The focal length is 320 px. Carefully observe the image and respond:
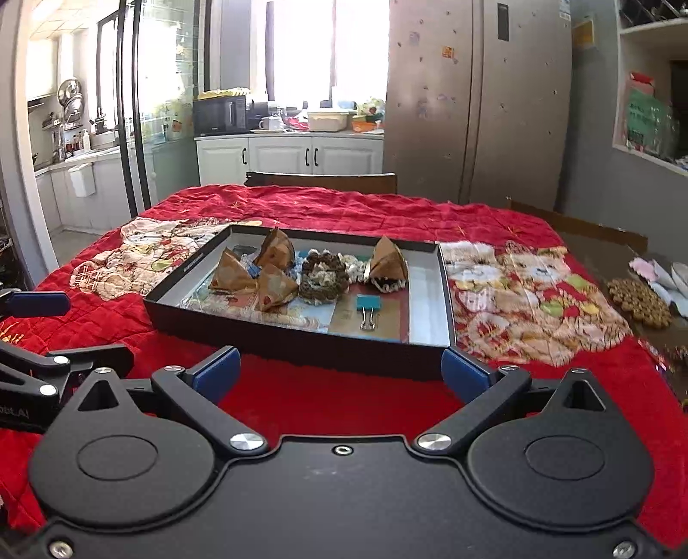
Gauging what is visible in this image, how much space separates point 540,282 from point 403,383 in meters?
0.293

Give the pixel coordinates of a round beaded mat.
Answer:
[641, 301]

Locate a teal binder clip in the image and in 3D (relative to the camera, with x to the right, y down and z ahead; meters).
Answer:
[369,306], at (0.030, 0.040, 0.355)

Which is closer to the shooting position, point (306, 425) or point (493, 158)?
point (306, 425)

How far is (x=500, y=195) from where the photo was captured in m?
1.401

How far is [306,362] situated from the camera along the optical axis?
0.287 metres

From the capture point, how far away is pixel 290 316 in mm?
343

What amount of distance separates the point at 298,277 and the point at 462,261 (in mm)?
250

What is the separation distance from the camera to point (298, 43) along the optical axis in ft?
6.451

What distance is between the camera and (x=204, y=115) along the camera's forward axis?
195.7 centimetres

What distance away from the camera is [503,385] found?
2.98 inches

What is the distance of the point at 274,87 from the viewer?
2.169 m

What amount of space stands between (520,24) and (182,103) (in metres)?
2.235

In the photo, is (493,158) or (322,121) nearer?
(493,158)

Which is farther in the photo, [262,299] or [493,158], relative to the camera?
[493,158]

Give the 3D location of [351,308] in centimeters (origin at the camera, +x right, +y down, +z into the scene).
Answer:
(1.1, 4.3, 35.7)

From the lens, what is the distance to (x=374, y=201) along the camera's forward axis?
68.3cm

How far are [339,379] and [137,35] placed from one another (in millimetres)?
2177

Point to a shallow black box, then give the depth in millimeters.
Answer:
(301,340), 274 millimeters

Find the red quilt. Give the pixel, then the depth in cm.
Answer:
(538,293), 39.4 cm

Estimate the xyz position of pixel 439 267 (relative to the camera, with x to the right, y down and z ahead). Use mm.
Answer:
(128, -4, 406)
